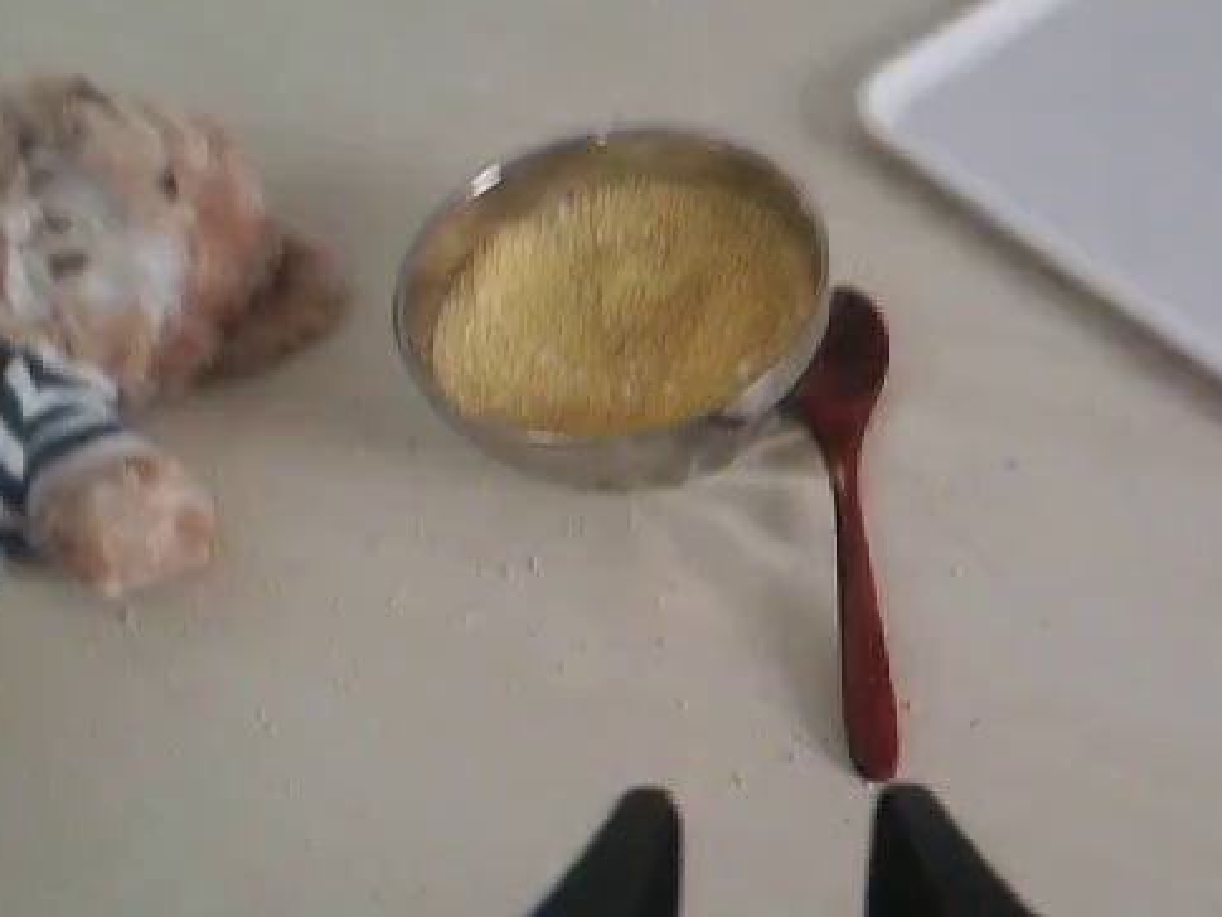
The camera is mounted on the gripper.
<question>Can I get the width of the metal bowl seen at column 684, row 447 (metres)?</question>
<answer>0.142</answer>
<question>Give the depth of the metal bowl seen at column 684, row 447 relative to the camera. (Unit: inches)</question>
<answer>14.6</answer>
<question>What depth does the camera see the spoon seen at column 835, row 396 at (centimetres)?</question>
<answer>41.3</answer>
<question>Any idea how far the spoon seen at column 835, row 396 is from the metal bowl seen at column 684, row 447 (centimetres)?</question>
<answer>6.6</answer>
